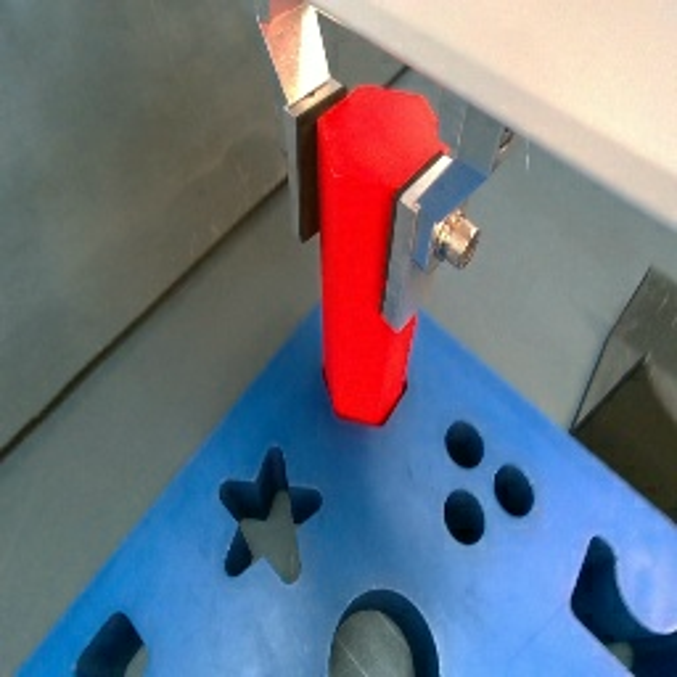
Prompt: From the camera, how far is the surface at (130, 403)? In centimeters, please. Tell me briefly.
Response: 25.6 centimeters.

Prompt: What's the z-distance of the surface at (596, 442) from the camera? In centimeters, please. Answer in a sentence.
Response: I'd estimate 23.6 centimeters.

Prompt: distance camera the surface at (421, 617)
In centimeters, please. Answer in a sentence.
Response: It's 16.8 centimeters away.

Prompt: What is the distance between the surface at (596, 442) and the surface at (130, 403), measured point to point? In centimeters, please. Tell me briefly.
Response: Best guess: 27.7 centimeters.

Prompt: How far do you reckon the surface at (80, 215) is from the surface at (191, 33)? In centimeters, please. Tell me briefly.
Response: roughly 12.1 centimeters

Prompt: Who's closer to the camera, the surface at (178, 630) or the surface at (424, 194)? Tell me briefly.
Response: Looks like the surface at (424, 194).

